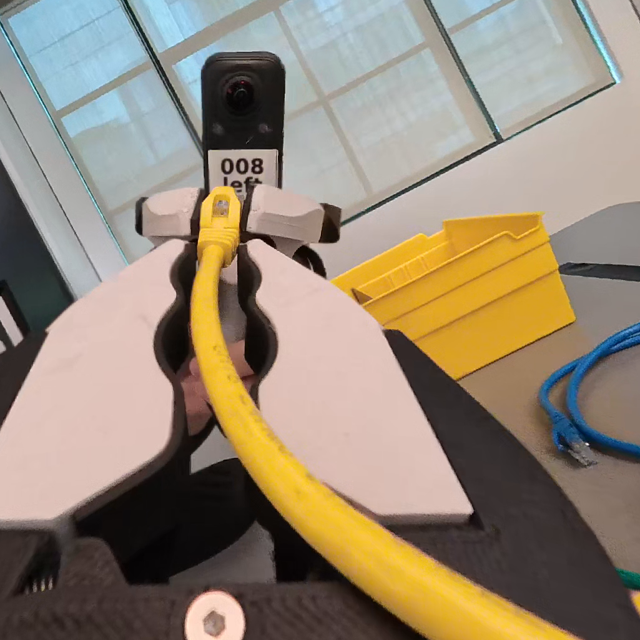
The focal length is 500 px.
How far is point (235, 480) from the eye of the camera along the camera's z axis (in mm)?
451

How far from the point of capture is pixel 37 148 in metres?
2.616

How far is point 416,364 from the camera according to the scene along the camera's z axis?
0.309 ft

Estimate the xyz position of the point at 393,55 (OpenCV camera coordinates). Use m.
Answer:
(0.389, -1.550, 2.930)

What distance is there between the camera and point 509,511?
0.241ft

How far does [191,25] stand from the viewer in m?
2.715

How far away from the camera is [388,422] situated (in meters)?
0.082

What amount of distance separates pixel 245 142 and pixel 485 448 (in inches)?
8.98

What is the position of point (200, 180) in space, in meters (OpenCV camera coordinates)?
(-0.740, -0.845, 2.853)

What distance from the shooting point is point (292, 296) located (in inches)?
4.18

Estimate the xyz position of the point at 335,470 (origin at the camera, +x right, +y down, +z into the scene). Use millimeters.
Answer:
(1, 20, 74)

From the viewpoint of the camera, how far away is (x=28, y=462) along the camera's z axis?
2.61 inches

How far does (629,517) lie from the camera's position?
27.7 centimetres
